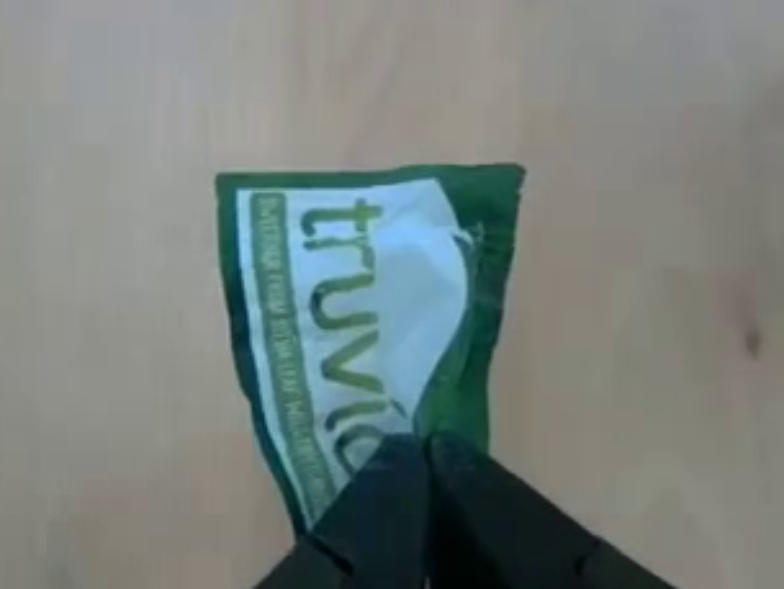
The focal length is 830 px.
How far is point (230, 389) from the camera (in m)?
0.15
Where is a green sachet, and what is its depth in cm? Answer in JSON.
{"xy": [368, 253], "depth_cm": 10.4}
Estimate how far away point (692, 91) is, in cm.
16.1
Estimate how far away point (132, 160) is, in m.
0.15
